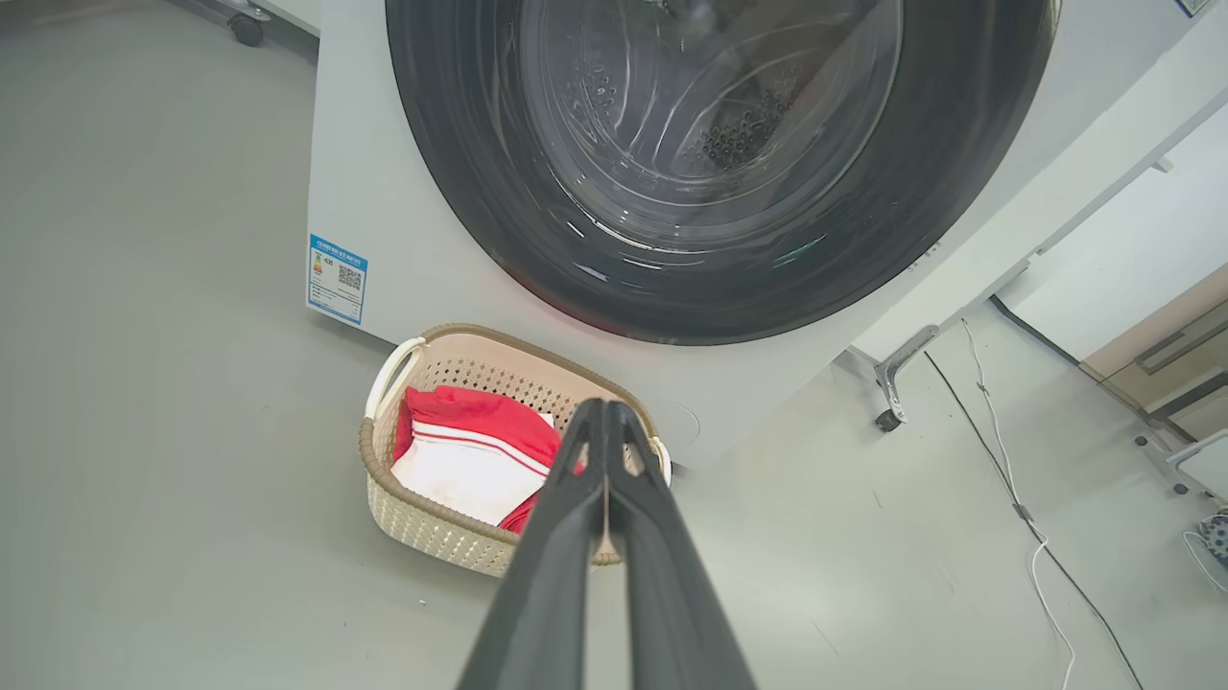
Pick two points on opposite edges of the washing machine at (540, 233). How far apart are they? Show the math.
Physical span ≈ 60.6 cm
Endpoints: (309, 233), (942, 233)
Span in pixels = 942 - 309 = 633 px
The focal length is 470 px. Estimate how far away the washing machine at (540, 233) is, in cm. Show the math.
Distance from the camera = focal length * physical span / span in pixels = 470 * 60.6 / 633 = 45.0 cm
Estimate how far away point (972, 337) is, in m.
2.219
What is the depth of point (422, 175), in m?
0.437
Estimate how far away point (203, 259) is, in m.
0.563
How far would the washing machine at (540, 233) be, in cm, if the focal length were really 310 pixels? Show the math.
Distance from the camera = focal length * physical span / span in pixels = 310 * 60.6 / 633 = 29.7 cm
